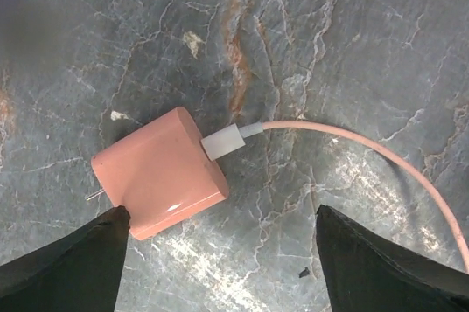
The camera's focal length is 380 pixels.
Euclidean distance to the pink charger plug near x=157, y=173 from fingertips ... 0.031m.
